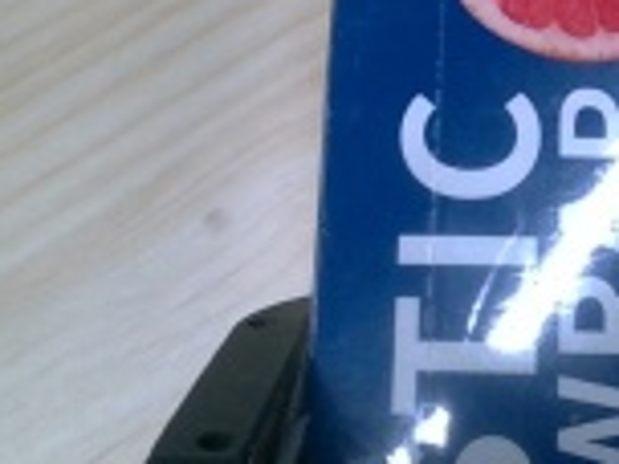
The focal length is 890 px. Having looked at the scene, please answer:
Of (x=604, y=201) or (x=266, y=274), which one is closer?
(x=604, y=201)

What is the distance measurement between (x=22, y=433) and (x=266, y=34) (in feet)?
0.238

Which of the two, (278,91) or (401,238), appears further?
(278,91)

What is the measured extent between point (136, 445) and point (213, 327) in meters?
0.021

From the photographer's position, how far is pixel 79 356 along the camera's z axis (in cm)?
13.8

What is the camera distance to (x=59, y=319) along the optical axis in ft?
0.457

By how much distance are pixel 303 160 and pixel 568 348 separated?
73 millimetres

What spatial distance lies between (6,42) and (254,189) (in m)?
0.045

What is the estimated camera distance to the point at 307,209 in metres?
0.143

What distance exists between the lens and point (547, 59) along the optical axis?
87 mm

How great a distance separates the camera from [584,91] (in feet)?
0.280

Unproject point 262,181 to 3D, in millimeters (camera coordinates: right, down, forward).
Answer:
(-7, -8, 144)

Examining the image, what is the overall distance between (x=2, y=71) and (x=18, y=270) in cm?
3.2

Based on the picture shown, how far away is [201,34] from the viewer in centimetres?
15.1

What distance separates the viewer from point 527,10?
3.51 inches

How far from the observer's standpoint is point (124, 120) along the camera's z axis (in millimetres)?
147

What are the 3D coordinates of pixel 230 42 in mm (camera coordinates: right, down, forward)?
(-12, -30, 150)

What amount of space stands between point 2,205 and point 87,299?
0.77 inches

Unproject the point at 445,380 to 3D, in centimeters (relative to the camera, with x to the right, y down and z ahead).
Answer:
(1.3, 1.4, 8.2)

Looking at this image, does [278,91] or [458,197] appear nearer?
[458,197]

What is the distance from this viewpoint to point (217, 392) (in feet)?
0.269
